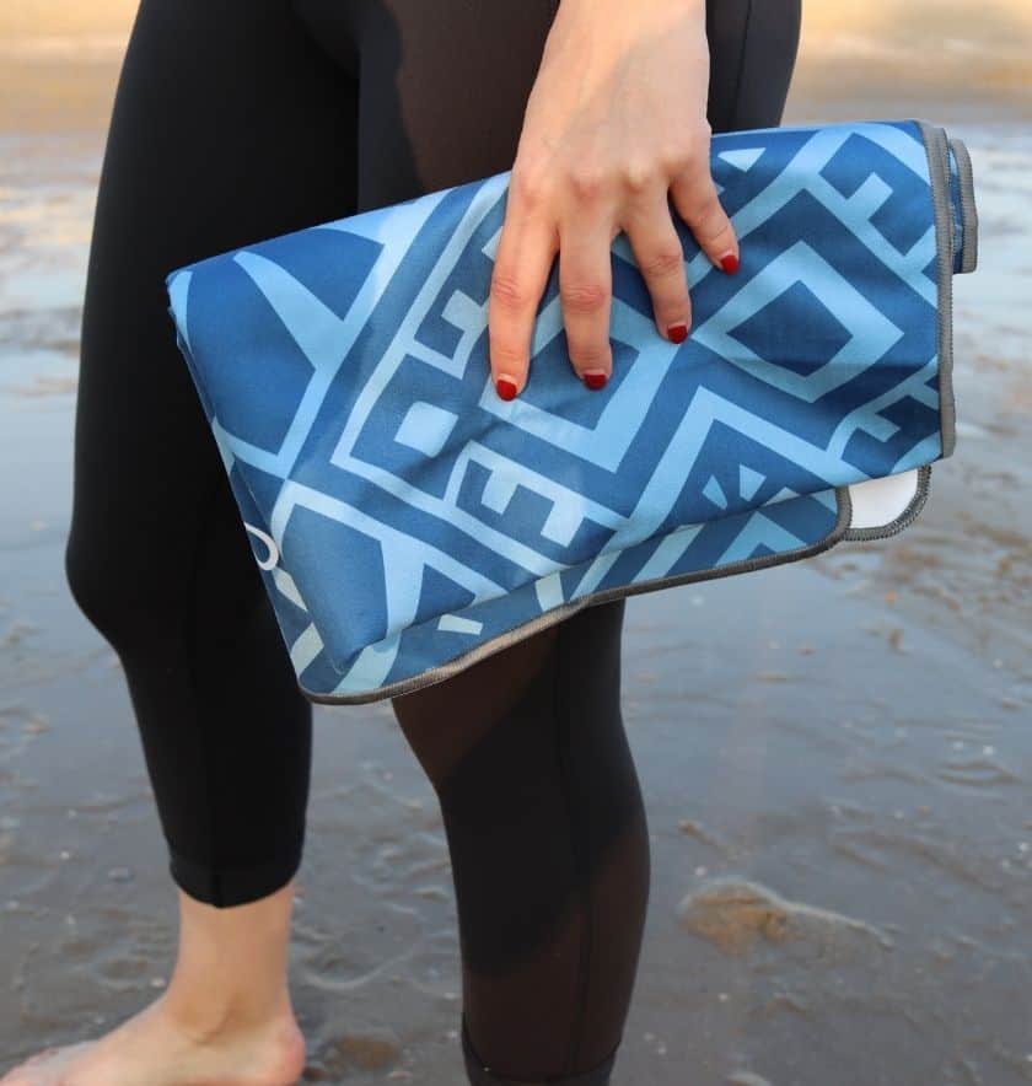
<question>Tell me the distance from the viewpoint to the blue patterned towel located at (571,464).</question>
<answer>around 35.4 in</answer>
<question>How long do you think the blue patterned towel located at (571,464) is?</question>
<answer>around 12.0 in</answer>
